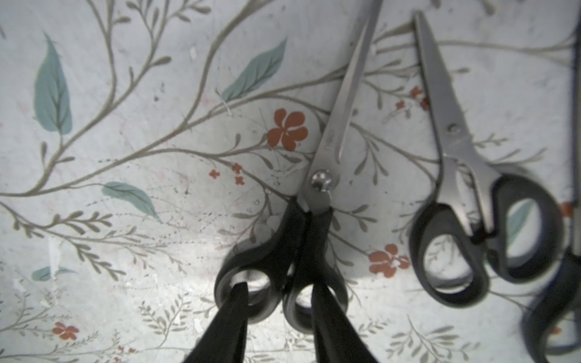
Prompt: What is the vertical displacement of the black-handled scissors near [442, 218] from the gripper axis in the tool frame in cm?
Response: up 3.6

Prompt: What's the sideways correction so the jaws line up with the black-handled scissors near [442, 218] in cm?
Response: right 6.6

